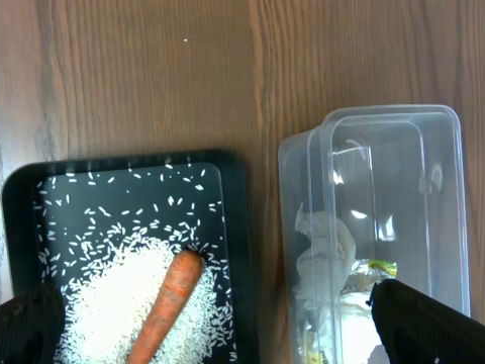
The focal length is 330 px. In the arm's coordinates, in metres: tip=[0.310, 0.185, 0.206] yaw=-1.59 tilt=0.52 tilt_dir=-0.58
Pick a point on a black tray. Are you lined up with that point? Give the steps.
Black tray: at (22, 202)
Where the gripper would land: (145, 214)
Error right in the picture ≈ -0.099 m
Error up in the picture ≈ 0.012 m
Picture right, in the arm's axes = (cos(yaw), sin(yaw)) = (cos(-1.59), sin(-1.59)) = (-0.019, -1.000)
Picture up, in the arm's axes = (-sin(yaw), cos(yaw)) = (1.000, -0.019)
Move = error right * picture right + error up * picture up = -0.099 * (-0.019, -1.000) + 0.012 * (1.000, -0.019) = (0.014, 0.099) m
Goal = tip + move = (0.310, 0.185) + (0.014, 0.099) = (0.324, 0.284) m
Length of the move = sqrt(0.014^2 + 0.099^2) = 0.100 m
Lined up (within 0.02 m)? 0.100 >= 0.02, so no
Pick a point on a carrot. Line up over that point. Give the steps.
Carrot: at (168, 309)
Where the gripper would land: (145, 214)
Error right in the picture ≈ 0.017 m
Error up in the picture ≈ -0.081 m
Picture right, in the arm's axes = (cos(yaw), sin(yaw)) = (cos(-1.59), sin(-1.59)) = (-0.019, -1.000)
Picture up, in the arm's axes = (-sin(yaw), cos(yaw)) = (1.000, -0.019)
Move = error right * picture right + error up * picture up = 0.017 * (-0.019, -1.000) + (-0.081) * (1.000, -0.019) = (-0.081, -0.015) m
Goal = tip + move = (0.310, 0.185) + (-0.081, -0.015) = (0.229, 0.170) m
Length of the move = sqrt((-0.081)^2 + (-0.015)^2) = 0.082 m
Lined up before the move (within 0.02 m)? 0.082 >= 0.02, so no
